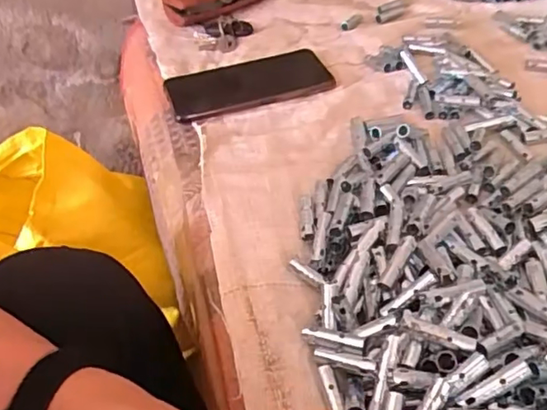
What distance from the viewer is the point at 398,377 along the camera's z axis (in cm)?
30.2

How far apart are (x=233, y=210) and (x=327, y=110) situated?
16.0 cm

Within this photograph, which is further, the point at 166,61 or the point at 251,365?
the point at 166,61

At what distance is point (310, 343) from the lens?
1.136 ft

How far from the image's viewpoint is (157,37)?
672 millimetres

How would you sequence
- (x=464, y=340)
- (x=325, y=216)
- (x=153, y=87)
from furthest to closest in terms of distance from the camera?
(x=153, y=87), (x=325, y=216), (x=464, y=340)

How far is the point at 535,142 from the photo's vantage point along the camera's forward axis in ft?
1.582

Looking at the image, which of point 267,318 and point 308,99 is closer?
point 267,318

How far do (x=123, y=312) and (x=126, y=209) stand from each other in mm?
227

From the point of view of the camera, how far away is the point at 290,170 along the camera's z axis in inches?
18.29

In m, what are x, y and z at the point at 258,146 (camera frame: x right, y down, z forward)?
(-0.013, -0.050, 0.480)

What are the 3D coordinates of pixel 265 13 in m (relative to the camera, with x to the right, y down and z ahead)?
(-0.010, -0.243, 0.704)

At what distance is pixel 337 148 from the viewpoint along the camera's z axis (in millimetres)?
488

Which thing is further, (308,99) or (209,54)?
(209,54)

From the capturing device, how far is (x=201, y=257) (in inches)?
16.37

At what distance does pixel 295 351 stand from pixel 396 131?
22.5 centimetres

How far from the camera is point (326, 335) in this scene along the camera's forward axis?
0.339 metres

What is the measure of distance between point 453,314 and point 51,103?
713 millimetres

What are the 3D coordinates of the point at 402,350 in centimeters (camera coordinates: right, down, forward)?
(7.5, 8.5, 32.4)

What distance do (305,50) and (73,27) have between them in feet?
1.156

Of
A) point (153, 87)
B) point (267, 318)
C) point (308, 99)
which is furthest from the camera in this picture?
point (153, 87)

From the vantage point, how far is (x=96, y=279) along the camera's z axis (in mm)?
410

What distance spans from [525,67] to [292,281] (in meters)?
0.377
